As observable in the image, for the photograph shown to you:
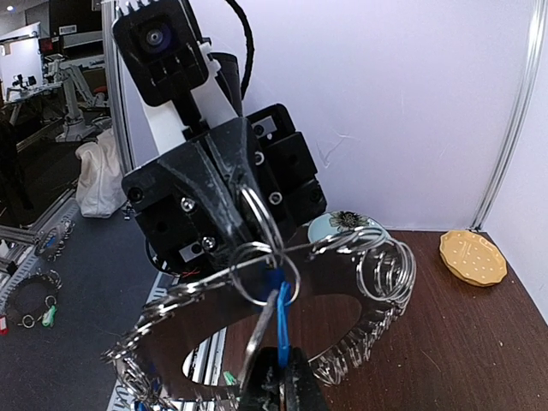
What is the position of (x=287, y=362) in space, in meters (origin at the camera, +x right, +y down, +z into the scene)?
(0.003, 0.047, 0.077)

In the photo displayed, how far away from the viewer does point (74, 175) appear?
2359mm

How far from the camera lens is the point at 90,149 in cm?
63.2

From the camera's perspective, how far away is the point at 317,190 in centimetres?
16.2

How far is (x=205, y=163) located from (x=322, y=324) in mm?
437

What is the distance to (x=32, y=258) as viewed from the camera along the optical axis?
1.693ft

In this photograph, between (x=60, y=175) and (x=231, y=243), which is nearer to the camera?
(x=231, y=243)

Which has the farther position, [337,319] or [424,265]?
[424,265]

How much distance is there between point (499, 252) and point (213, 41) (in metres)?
0.851

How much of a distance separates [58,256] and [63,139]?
782 mm

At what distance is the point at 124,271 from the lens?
53.2 cm

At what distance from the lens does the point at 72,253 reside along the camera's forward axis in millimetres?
548

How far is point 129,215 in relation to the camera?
687 millimetres

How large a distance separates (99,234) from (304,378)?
27.69 inches

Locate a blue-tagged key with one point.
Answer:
(282, 324)

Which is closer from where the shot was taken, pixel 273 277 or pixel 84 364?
pixel 273 277

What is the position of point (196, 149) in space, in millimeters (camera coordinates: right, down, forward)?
(-35, -23, 121)

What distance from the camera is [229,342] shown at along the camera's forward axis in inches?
16.99
